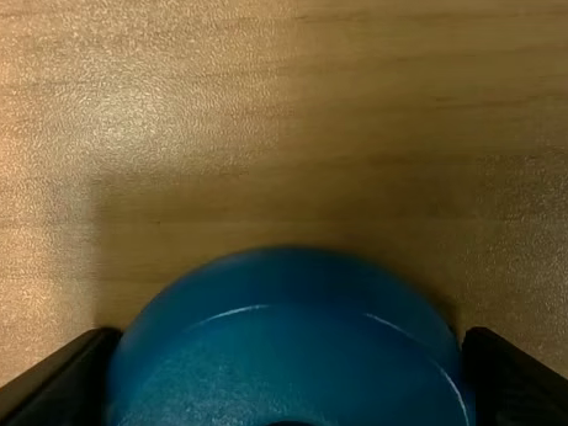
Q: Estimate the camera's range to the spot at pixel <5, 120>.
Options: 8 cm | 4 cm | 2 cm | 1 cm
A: 8 cm
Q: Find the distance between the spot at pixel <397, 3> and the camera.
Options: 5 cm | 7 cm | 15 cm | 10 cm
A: 7 cm
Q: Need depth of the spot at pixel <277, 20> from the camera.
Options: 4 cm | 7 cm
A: 7 cm
